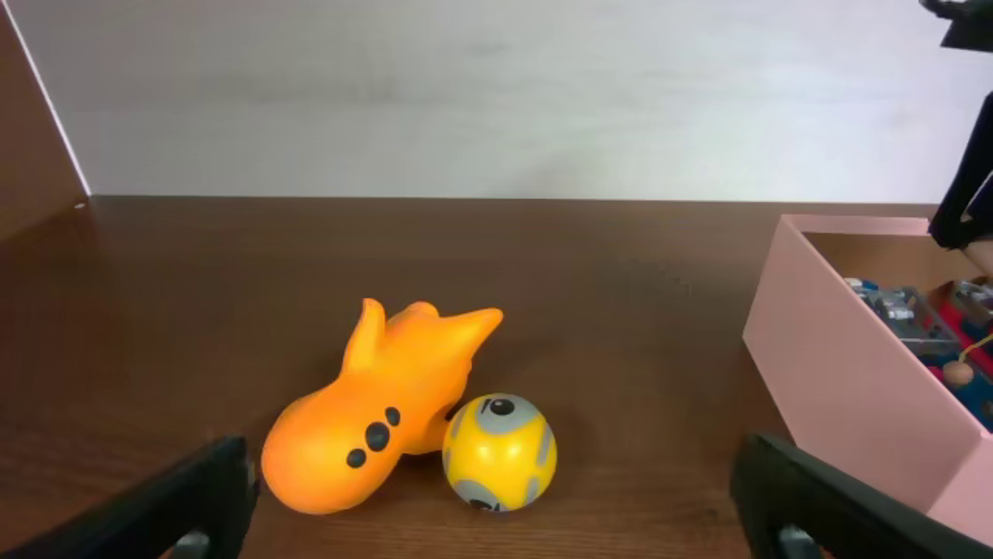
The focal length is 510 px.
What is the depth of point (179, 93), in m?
0.567
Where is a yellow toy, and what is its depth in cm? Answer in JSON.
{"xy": [501, 452], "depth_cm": 23.9}
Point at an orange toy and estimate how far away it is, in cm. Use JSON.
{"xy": [370, 420], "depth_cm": 24.4}
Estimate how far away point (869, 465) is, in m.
0.233
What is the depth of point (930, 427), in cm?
19.9
